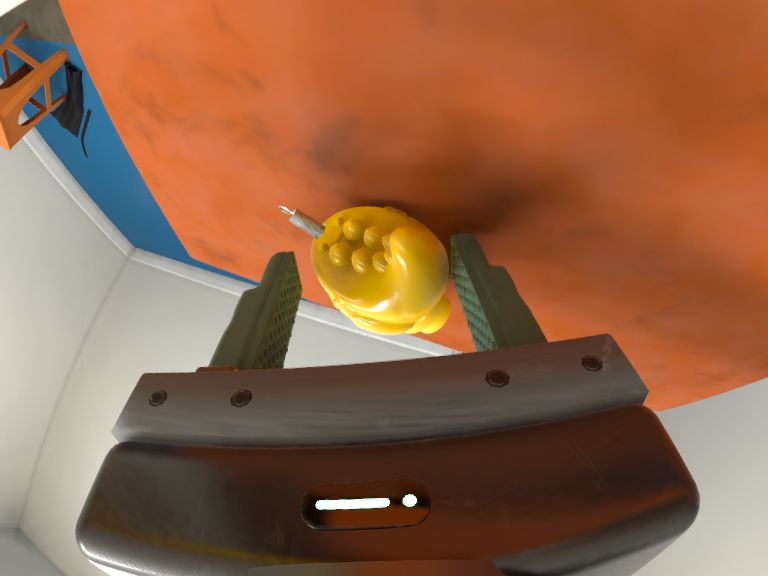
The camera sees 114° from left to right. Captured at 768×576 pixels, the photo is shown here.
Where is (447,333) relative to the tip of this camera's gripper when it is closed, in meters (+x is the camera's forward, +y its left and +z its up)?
(0.113, -0.050, -0.044)

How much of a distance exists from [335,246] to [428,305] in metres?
0.04

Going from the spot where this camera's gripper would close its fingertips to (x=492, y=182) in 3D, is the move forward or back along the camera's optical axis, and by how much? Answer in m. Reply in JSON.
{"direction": "back", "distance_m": 0.027}

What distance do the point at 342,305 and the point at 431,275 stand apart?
0.04 meters

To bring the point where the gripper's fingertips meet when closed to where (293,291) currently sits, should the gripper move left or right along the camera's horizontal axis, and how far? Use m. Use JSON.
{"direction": "left", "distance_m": 0.031}

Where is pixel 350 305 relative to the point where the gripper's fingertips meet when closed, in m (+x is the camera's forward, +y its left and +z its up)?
(-0.011, 0.009, -0.017)

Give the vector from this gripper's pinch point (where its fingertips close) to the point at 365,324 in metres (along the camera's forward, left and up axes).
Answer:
(-0.004, 0.003, -0.026)

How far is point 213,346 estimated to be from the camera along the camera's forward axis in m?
2.27

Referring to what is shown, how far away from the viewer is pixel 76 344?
7.278 ft

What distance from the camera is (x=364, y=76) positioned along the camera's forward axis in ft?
0.37

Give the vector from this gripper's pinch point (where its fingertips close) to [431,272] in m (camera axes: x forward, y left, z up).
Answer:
(-0.035, -0.020, -0.005)

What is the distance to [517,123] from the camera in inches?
4.33

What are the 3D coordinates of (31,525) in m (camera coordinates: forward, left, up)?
(1.603, 2.601, -1.752)

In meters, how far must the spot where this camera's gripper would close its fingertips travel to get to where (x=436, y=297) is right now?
0.03

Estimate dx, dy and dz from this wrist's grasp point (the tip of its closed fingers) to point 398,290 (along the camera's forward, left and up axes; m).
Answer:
(-0.029, -0.009, -0.011)

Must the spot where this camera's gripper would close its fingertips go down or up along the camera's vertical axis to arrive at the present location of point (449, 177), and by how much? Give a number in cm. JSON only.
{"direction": "up", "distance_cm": 3.2}

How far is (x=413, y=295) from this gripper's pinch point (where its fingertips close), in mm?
35

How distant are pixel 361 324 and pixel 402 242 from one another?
0.06 metres

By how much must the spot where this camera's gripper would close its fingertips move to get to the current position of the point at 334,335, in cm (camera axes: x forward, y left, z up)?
(212.8, 29.2, -29.5)

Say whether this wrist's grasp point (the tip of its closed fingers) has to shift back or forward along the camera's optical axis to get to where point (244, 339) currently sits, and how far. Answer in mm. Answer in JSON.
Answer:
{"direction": "back", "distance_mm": 56}
